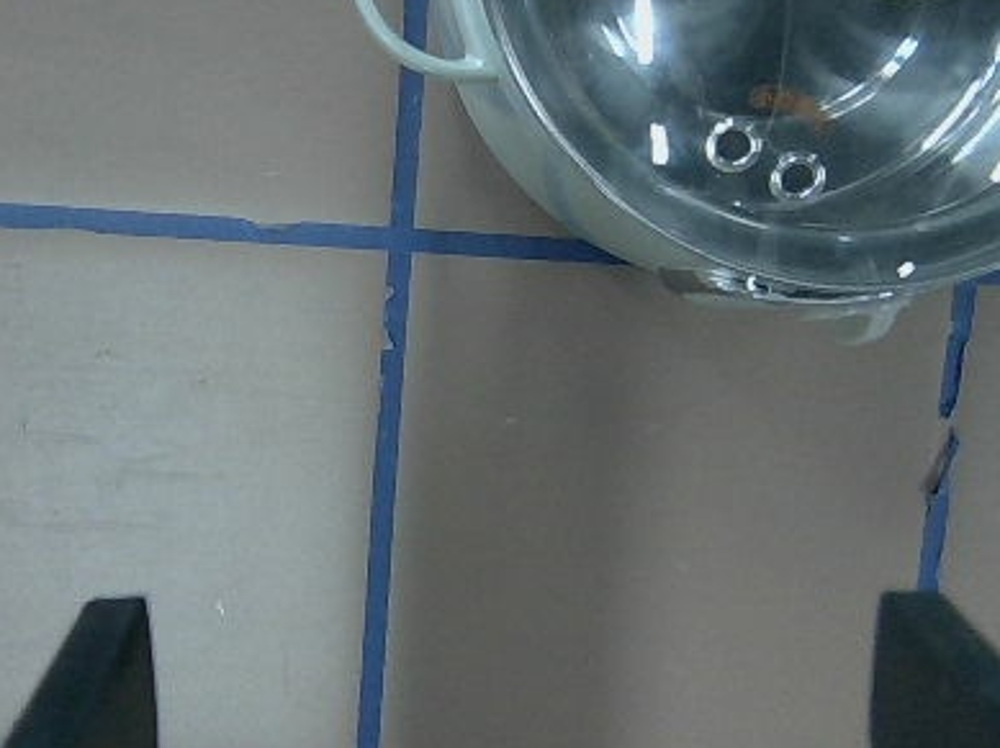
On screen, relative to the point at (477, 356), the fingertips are lower.
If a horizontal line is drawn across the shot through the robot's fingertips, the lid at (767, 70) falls above it.
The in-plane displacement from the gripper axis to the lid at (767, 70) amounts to 102 millimeters right and 76 millimeters up.
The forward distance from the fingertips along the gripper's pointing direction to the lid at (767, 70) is 286 millimeters.
